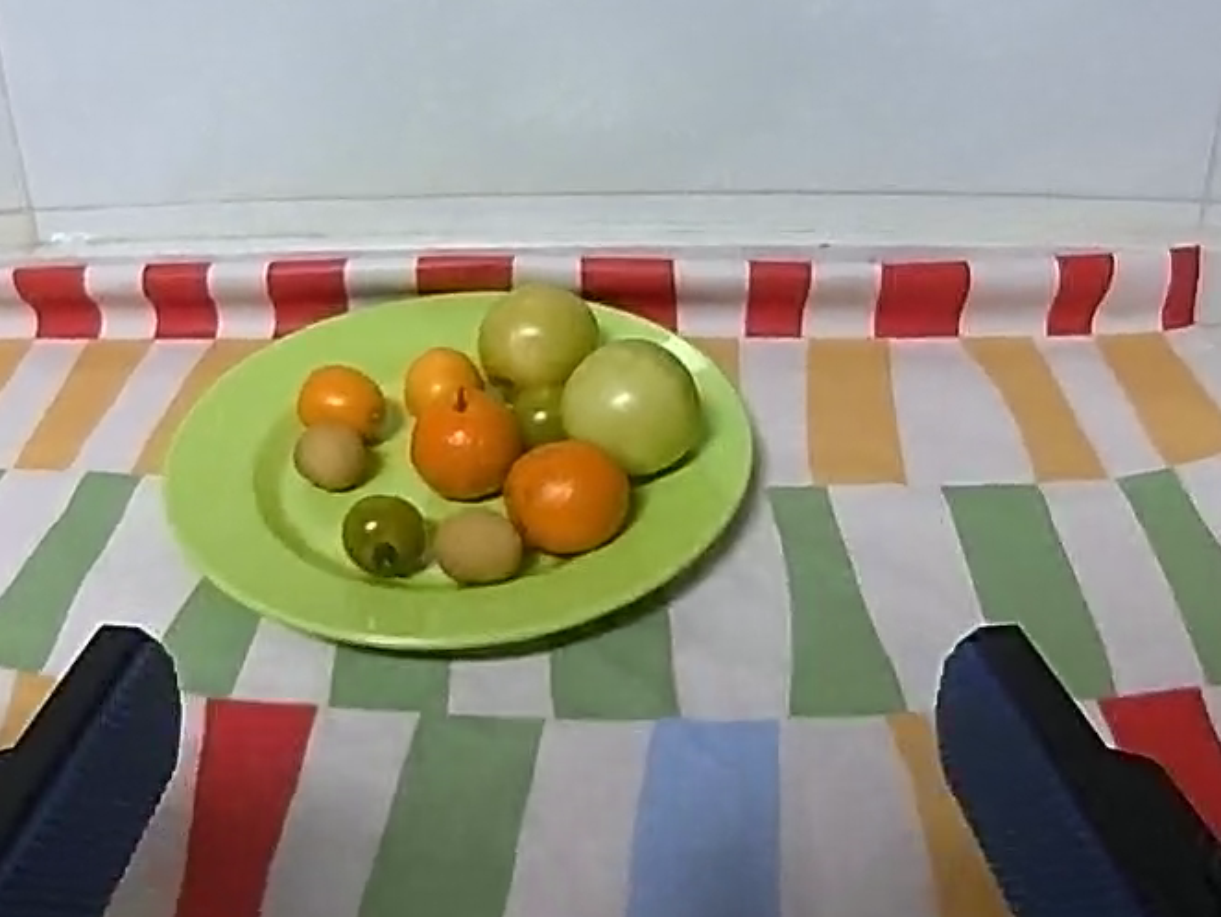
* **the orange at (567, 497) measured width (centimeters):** 4.1
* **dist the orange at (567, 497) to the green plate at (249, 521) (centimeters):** 11.5
